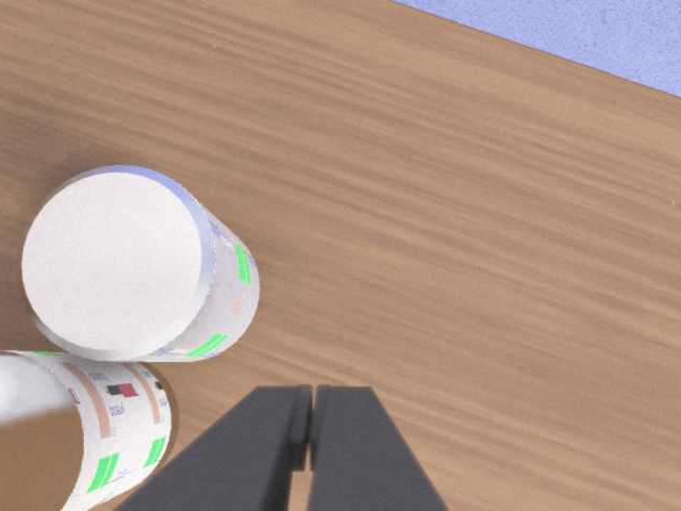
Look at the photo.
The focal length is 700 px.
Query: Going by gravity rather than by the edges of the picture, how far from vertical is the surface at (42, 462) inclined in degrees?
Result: 28
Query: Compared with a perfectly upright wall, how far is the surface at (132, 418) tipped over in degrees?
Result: 0
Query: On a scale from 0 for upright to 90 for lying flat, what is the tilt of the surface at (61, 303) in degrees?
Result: 90
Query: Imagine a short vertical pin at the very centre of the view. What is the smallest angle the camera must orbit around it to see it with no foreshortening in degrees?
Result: 81
